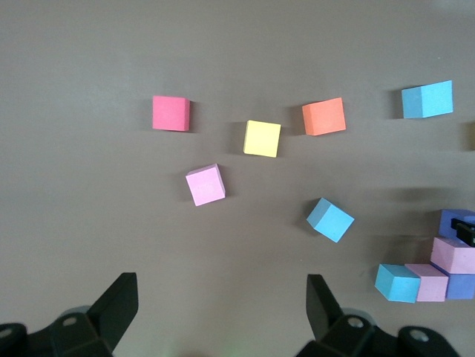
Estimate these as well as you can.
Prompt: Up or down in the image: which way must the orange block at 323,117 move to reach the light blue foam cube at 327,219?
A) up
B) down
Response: B

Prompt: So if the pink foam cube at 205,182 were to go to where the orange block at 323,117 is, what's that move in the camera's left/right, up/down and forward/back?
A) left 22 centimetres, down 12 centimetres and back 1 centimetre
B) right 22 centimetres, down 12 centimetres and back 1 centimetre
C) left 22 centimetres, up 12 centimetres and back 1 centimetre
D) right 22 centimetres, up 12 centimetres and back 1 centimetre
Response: D

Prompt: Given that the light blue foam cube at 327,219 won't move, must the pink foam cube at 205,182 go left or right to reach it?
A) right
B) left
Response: A

